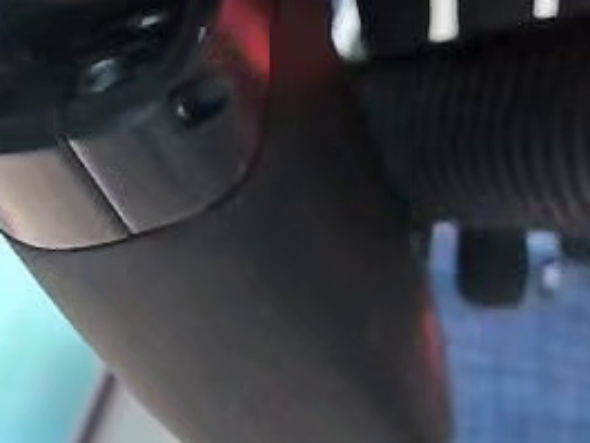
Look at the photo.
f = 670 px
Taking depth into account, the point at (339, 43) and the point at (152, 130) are 1.3 inches apart.
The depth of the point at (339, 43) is 3.5 inches.
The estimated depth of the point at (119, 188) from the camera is 2.9 inches.
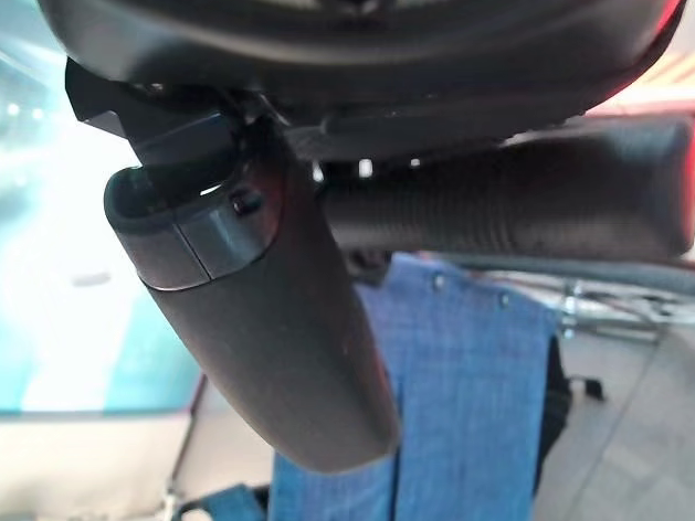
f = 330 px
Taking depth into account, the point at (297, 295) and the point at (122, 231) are 1.4 inches apart.
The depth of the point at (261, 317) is 3.0 inches.
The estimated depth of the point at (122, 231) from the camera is 2.5 inches.
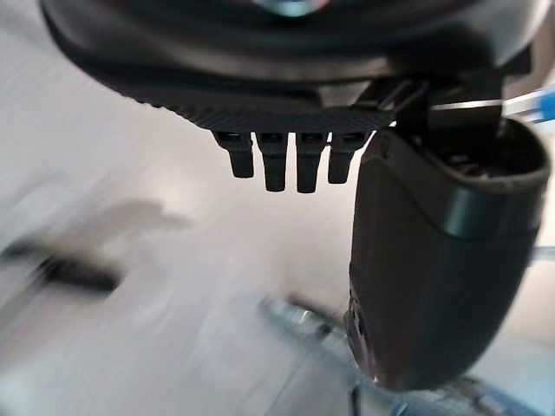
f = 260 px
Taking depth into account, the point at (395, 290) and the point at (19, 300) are 6.9 inches apart.
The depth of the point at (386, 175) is 2.6 inches.
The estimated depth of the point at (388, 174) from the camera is 2.6 inches.
